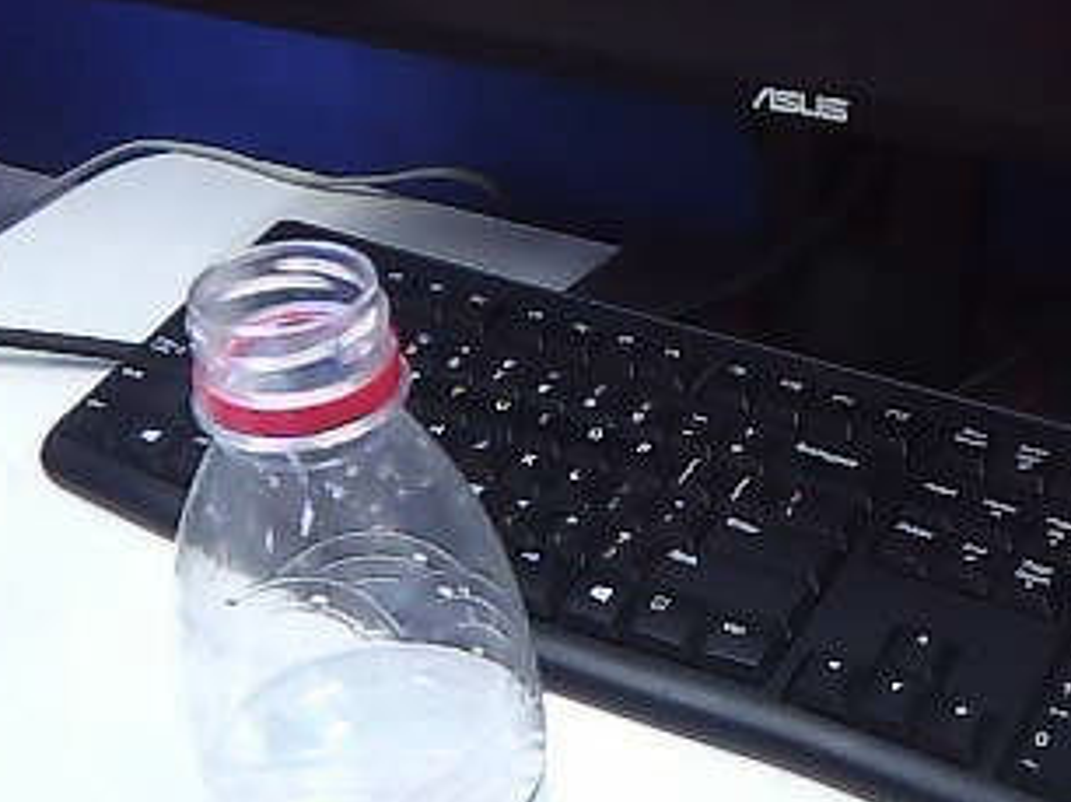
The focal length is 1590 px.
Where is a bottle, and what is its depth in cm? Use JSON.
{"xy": [362, 660], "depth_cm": 25.1}
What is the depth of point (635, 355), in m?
0.556
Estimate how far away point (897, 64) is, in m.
0.436
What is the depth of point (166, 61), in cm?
77.4
